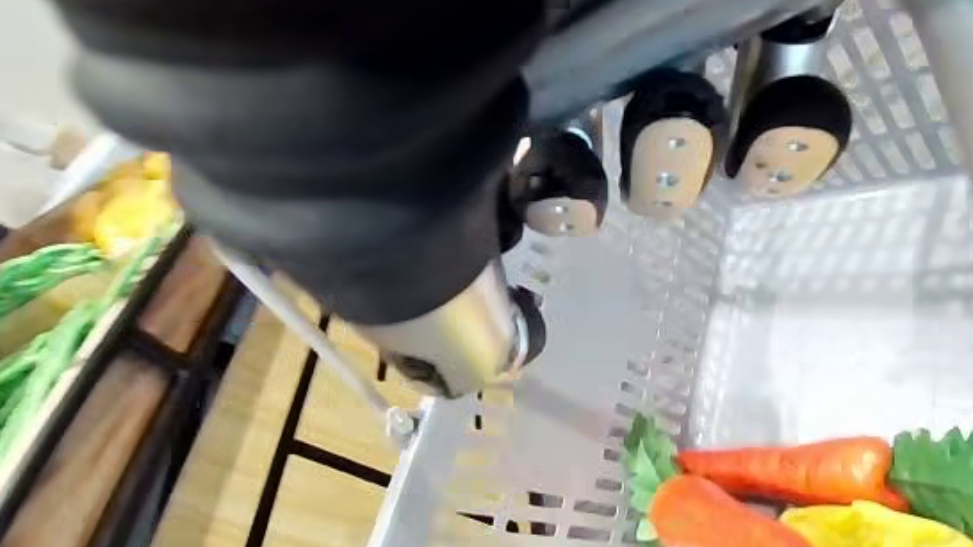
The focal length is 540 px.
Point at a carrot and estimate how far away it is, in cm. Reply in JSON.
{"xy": [845, 471], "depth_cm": 24.6}
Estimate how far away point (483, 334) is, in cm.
9.5
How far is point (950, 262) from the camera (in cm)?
30.0
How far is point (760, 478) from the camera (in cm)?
27.5
